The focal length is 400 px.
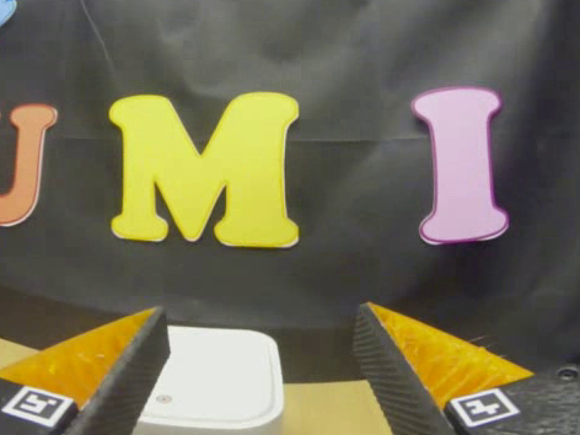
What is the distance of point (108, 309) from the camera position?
0.689 m

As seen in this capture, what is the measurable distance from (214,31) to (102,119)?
0.939 ft

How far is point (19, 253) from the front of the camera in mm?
673

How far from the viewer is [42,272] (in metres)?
0.679

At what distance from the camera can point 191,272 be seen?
68.2 cm

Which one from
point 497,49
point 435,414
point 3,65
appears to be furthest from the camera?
point 3,65

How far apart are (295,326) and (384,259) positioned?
0.667 feet

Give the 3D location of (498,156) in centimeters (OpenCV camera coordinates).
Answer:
(35.9, -10.1, 60.3)

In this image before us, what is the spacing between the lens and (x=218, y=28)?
2.114ft

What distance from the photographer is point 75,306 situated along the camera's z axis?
689 mm

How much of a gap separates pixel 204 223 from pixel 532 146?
0.602 m

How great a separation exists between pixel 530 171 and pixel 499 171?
0.069 meters

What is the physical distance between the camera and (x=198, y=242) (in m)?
0.677

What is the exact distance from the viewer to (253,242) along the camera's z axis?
2.209ft

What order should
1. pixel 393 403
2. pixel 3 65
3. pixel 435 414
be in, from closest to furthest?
pixel 435 414
pixel 393 403
pixel 3 65

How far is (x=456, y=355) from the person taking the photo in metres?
0.112

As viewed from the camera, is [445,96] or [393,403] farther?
[445,96]

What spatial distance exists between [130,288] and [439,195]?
574mm

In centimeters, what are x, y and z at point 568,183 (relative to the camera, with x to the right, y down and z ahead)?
(52.5, -4.0, 60.5)

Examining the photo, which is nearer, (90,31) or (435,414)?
(435,414)

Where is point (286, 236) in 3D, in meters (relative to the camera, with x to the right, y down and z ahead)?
(-0.005, 0.037, 0.669)

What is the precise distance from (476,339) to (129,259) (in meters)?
0.687
